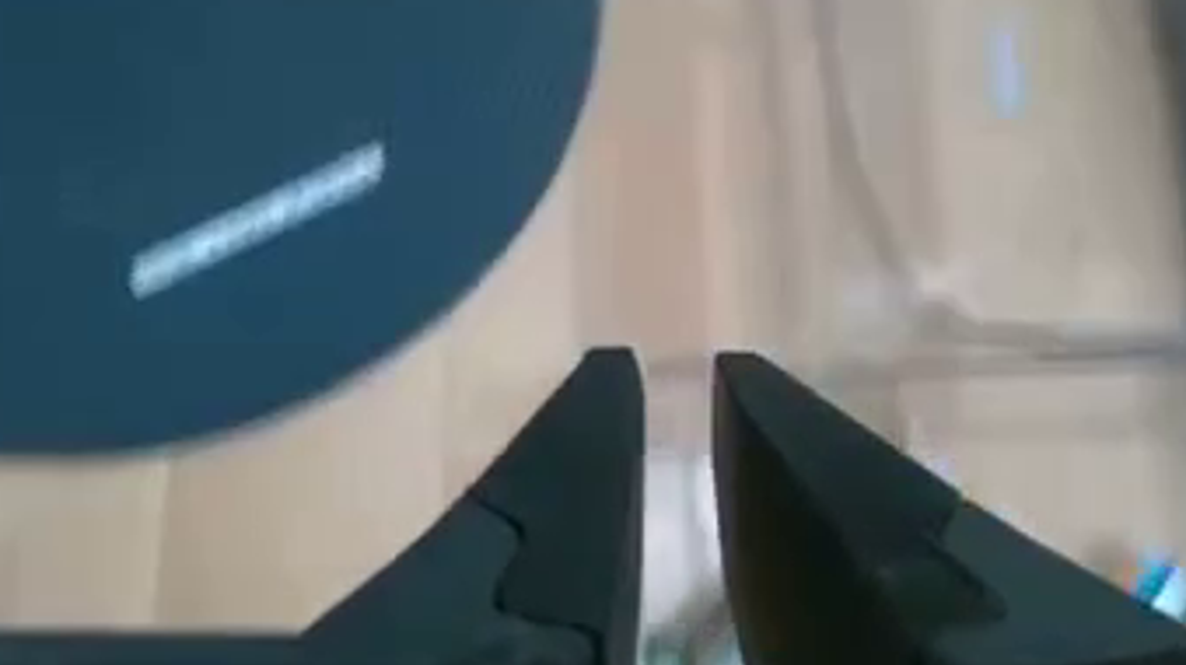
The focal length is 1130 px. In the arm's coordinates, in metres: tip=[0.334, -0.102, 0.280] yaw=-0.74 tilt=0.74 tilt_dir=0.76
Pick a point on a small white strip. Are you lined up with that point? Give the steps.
Small white strip: at (341, 180)
Going straight down, the gripper lands at: (534, 613)
Gap right in the picture ~ -0.074 m
Gap up in the picture ~ 0.153 m
Picture right, in the arm's axes = (cos(yaw), sin(yaw)) = (cos(-0.74), sin(-0.74)) = (0.738, -0.674)
Picture up, in the arm's axes = (-sin(yaw), cos(yaw)) = (0.674, 0.738)
Move = gap right * picture right + gap up * picture up = -0.074 * (0.738, -0.674) + 0.153 * (0.674, 0.738) = (0.049, 0.163) m
Target = tip + move = (0.334, -0.102) + (0.049, 0.163) = (0.383, 0.061) m
Length of the move = sqrt(0.049**2 + 0.163**2) = 0.170 m
Lined up (within 0.02 m)? 0.170 >= 0.02, so no
